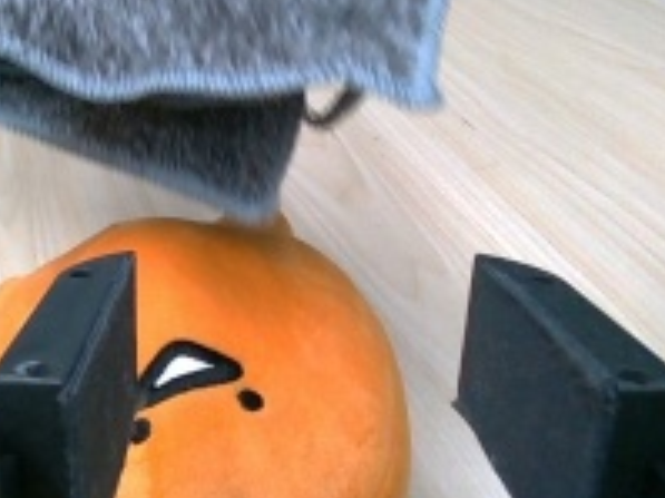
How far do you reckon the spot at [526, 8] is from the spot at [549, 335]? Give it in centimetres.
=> I'd say 56.1cm.
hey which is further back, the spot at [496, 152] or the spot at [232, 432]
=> The more distant is the spot at [496, 152].
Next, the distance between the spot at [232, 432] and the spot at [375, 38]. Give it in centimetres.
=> 9.3cm
